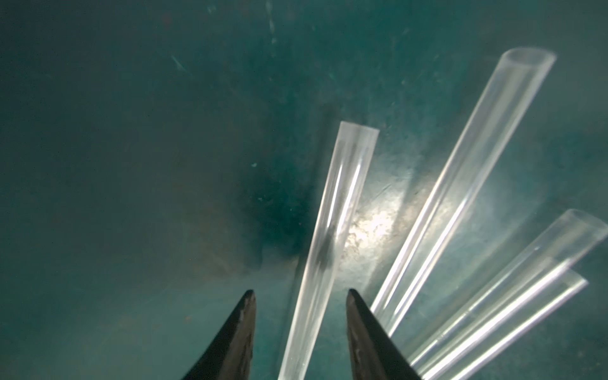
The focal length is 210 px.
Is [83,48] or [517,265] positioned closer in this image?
[83,48]

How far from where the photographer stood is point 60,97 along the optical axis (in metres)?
0.083

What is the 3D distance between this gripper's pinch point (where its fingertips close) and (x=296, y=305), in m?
0.025

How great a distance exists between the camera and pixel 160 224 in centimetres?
10.0

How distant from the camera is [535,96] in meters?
0.093

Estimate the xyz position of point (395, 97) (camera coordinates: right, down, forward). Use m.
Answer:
(0.040, -0.034, 0.090)

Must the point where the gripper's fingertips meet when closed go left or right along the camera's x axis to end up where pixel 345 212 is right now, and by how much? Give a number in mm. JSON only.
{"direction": "right", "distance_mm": 21}

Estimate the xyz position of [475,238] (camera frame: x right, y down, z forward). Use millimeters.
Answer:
(91, 27, 111)

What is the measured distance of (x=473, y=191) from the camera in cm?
10.4

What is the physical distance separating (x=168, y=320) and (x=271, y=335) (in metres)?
0.056

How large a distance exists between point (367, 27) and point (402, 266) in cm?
10.6

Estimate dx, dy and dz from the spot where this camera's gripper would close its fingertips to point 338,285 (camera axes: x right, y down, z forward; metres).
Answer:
(0.020, 0.001, 0.019)

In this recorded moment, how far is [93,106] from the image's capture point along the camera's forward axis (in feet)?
0.278

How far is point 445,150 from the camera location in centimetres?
9.8

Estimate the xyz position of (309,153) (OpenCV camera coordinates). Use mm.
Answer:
(4, -12, 95)

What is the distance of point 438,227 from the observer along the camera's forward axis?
10.8 cm

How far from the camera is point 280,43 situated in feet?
0.270

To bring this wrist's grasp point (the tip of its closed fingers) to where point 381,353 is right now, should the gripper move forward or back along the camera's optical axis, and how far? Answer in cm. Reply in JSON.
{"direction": "back", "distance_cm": 3.3}

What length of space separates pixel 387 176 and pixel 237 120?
7.1 cm

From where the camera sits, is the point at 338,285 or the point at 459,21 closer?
the point at 459,21

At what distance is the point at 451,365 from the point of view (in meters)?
0.136

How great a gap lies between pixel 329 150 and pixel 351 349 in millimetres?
83

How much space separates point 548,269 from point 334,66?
0.156 m

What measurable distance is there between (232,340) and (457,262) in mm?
116

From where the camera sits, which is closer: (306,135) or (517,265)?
(306,135)
